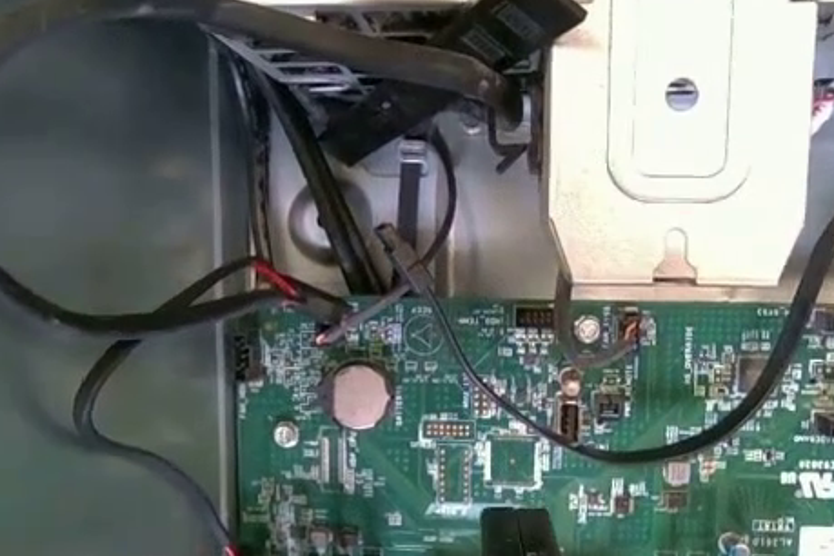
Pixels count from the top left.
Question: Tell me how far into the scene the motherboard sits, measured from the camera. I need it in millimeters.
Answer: 224 mm

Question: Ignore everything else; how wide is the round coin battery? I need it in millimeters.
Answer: 23 mm

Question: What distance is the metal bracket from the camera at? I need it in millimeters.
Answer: 133 mm

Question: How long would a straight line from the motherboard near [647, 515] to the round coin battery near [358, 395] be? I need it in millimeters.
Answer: 98 mm

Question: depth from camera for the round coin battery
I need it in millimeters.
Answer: 221 mm

